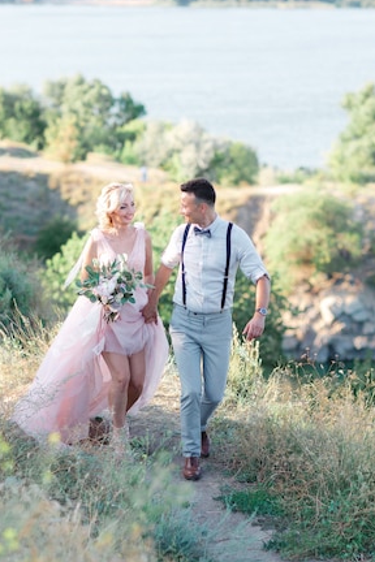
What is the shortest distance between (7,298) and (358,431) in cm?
567

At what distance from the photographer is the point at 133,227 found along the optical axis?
286 inches

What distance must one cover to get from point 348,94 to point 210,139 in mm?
17104

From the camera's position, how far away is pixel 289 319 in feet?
122

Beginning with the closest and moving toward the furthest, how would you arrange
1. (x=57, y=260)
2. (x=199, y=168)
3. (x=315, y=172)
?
1. (x=57, y=260)
2. (x=199, y=168)
3. (x=315, y=172)

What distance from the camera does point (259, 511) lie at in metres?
6.78

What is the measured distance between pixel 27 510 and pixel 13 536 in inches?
31.8

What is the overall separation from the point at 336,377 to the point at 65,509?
4.62m

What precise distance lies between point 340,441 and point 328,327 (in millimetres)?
30383

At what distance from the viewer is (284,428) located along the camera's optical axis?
7.51 meters

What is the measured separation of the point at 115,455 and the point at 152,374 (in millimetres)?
1050

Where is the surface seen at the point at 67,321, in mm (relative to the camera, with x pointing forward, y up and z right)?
(7220, -299, -876)

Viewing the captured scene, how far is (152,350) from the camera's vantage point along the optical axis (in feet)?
24.0

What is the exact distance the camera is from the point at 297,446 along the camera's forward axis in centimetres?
729

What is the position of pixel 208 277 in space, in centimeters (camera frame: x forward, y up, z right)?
(693, 2, 15)

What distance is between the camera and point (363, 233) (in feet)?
132

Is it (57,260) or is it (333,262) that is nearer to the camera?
(57,260)

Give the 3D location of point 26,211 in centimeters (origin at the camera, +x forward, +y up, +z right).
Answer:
(4011, 280, -647)

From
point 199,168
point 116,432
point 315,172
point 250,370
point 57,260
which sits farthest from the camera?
point 315,172

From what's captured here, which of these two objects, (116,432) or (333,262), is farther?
(333,262)

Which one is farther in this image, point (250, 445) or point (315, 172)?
point (315, 172)

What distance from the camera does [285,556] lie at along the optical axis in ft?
20.3

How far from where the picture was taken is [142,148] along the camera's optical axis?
51.2m
